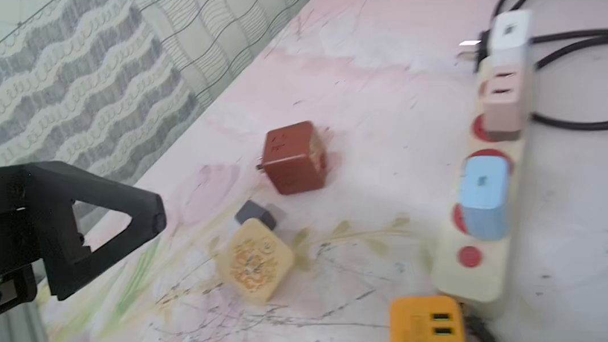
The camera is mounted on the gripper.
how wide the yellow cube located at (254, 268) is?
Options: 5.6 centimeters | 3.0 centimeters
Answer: 5.6 centimeters
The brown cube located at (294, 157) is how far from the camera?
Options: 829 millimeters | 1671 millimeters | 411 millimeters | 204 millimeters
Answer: 411 millimeters
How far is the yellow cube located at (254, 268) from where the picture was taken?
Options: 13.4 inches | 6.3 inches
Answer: 13.4 inches
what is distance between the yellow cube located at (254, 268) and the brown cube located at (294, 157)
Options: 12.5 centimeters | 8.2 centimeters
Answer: 12.5 centimeters
